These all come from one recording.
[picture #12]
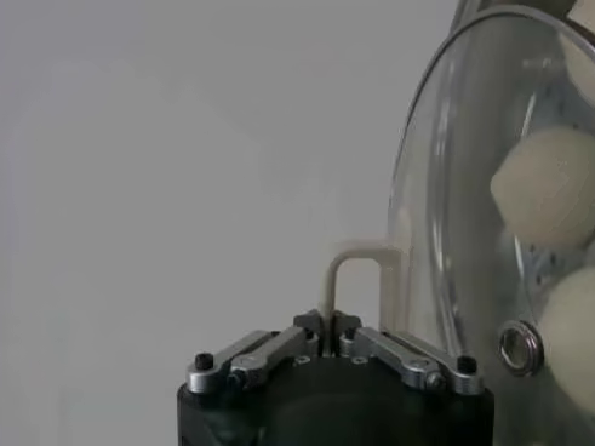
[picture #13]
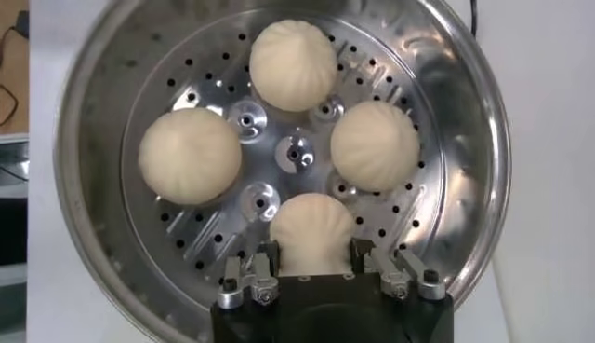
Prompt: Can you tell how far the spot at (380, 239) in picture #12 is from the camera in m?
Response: 0.440 meters from the camera.

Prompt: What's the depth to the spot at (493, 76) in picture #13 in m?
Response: Approximately 0.232 meters.

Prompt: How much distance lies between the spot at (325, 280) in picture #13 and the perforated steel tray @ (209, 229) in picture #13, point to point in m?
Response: Straight line: 0.127 meters.

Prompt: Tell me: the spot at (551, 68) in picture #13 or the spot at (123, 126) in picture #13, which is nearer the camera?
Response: The spot at (123, 126) in picture #13.

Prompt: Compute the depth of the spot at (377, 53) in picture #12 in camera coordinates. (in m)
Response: Roughly 0.414 meters from the viewpoint.

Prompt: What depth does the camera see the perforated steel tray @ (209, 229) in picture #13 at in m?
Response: It's roughly 0.250 meters from the lens.

